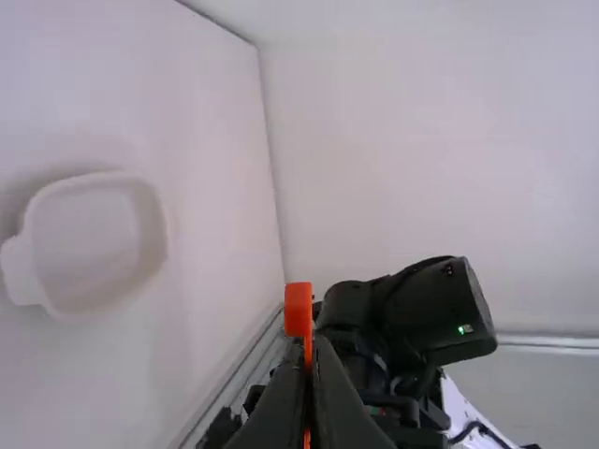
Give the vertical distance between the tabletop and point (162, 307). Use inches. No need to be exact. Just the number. 0
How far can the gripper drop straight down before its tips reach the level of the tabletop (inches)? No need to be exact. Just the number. 13
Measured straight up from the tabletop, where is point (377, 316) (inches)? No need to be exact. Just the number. 13
